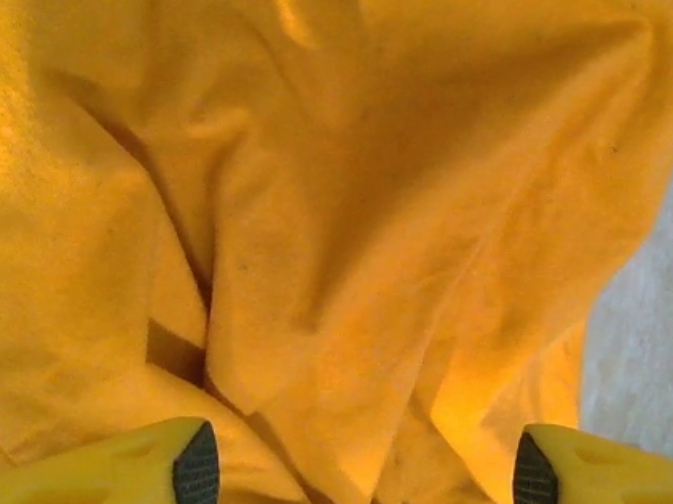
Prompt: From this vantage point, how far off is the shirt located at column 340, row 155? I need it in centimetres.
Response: 20.4 cm

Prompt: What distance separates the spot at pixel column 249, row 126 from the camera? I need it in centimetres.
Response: 18.8 cm

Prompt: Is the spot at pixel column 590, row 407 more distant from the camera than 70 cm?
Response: no

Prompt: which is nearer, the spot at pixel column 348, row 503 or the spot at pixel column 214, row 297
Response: the spot at pixel column 214, row 297

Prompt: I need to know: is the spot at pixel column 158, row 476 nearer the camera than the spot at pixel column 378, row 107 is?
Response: yes

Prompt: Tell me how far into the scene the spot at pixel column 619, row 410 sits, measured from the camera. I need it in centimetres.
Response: 46.3 cm

